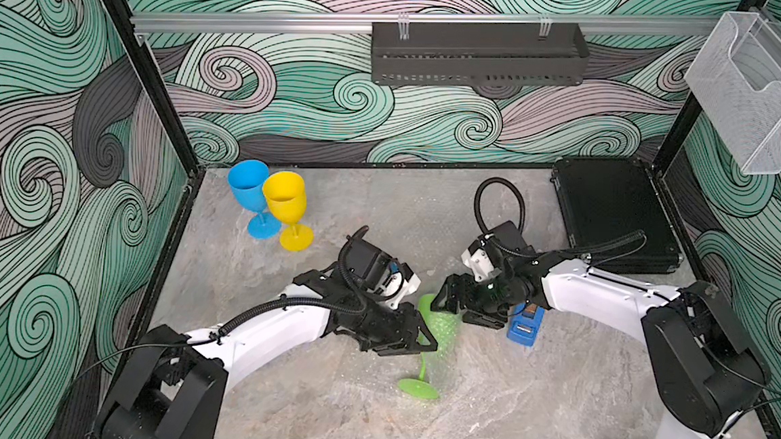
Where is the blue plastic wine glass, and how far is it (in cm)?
(249, 177), 101.7 cm
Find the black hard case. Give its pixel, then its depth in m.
(633, 230), 0.634 m
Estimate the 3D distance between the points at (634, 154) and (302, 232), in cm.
85.8
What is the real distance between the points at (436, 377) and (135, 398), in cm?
49.9
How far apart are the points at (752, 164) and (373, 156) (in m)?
0.799
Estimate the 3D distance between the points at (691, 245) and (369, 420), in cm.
83.3
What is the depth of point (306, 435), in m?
0.829
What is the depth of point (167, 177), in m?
1.173
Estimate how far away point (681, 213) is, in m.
1.202
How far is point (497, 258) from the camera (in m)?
0.776
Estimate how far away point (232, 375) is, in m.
0.476
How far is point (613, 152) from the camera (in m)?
1.266
